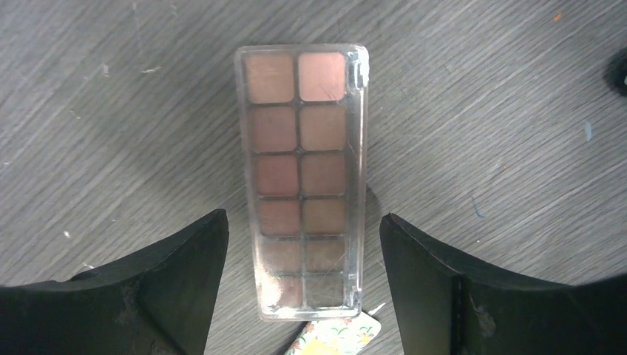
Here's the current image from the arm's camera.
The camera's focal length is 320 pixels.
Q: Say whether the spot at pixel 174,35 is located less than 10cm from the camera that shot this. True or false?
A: False.
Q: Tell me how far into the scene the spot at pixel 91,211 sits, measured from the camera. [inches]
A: 6.1in.
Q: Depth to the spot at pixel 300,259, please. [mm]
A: 156mm.
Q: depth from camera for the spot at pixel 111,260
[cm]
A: 16.5cm.
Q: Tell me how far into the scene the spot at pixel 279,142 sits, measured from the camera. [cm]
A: 13.8cm.
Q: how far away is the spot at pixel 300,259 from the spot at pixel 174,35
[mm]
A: 113mm.
